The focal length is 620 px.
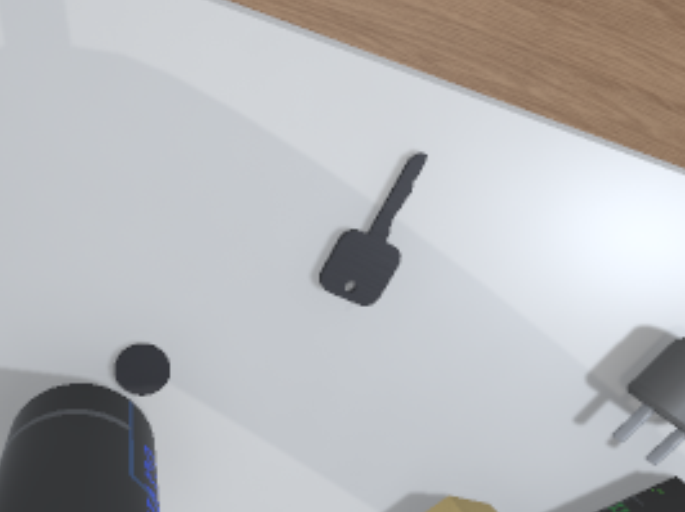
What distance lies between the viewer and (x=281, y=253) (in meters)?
0.210

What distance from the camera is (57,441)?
159 mm

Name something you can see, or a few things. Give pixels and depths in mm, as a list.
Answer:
- coin (142,369): 203 mm
- key (372,248): 217 mm

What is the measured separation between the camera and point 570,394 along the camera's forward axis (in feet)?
0.858

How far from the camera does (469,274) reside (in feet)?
0.768

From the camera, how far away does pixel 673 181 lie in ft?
0.811
